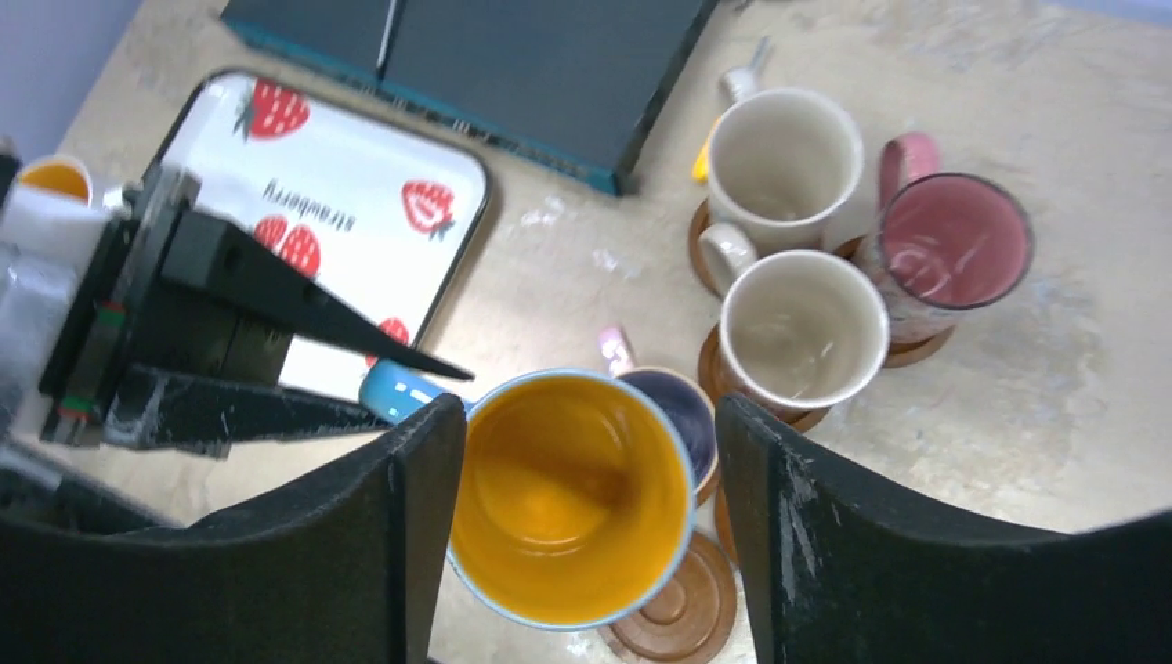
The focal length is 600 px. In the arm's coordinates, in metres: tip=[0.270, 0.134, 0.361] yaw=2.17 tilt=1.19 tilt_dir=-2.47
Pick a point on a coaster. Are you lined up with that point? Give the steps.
Coaster: at (677, 630)
Going straight down, the gripper lands at: (629, 443)
Offset right in the image: about 0.005 m
Offset up in the image: about -0.109 m
Image right, in the arm's axes = (cos(yaw), sin(yaw)) = (cos(2.17), sin(2.17)) = (-0.564, 0.826)
Image up, in the arm's axes = (-sin(yaw), cos(yaw)) = (-0.826, -0.564)
Move = offset right * image right + offset up * image up = 0.005 * (-0.564, 0.826) + (-0.109) * (-0.826, -0.564) = (0.087, 0.066) m
New position = tip + move = (0.270, 0.134) + (0.087, 0.066) = (0.357, 0.200) m
Length of the move = sqrt(0.087^2 + 0.066^2) = 0.109 m
Lined up (within 0.02 m)? 0.109 >= 0.02, so no
